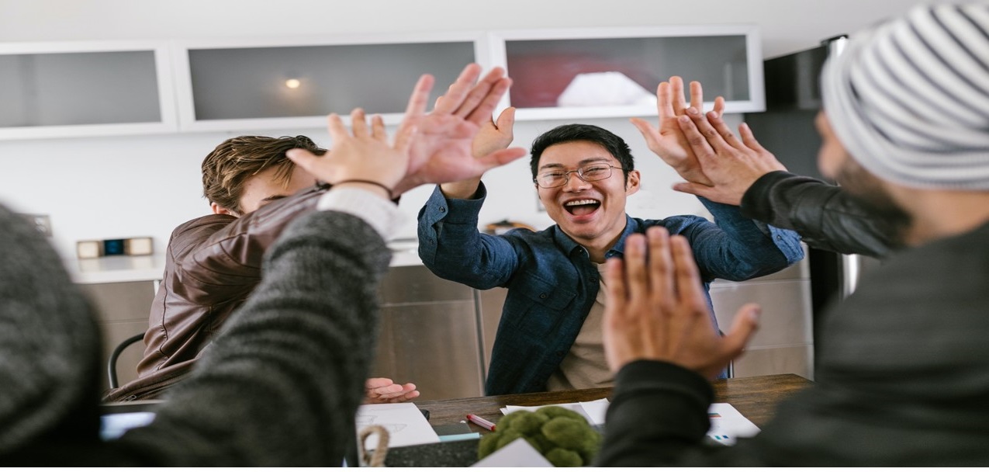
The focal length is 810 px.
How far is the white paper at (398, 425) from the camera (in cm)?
147.9
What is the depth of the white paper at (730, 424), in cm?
140.9
